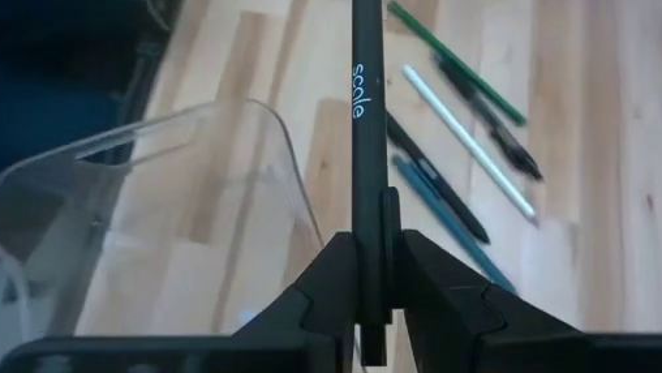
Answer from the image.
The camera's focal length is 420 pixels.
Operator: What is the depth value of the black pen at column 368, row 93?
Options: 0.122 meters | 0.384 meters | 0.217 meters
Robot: 0.122 meters
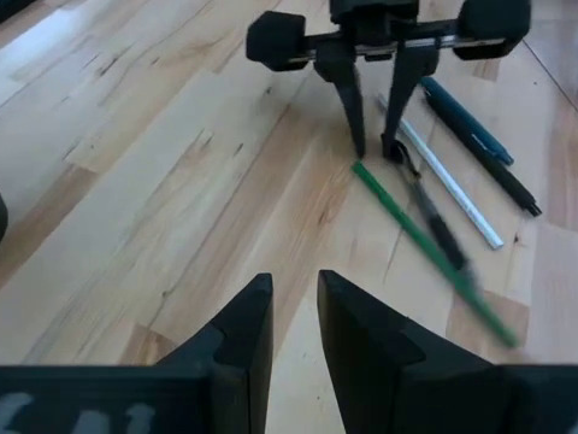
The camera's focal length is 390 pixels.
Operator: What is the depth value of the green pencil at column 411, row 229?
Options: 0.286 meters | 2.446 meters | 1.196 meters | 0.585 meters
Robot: 0.286 meters
